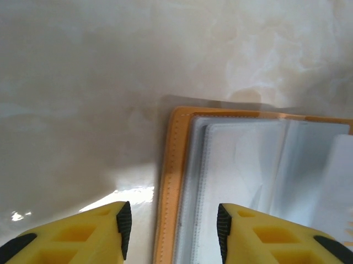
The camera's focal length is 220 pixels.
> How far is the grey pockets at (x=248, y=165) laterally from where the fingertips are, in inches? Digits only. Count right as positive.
1.8
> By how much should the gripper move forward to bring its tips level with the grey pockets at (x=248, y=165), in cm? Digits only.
4.2
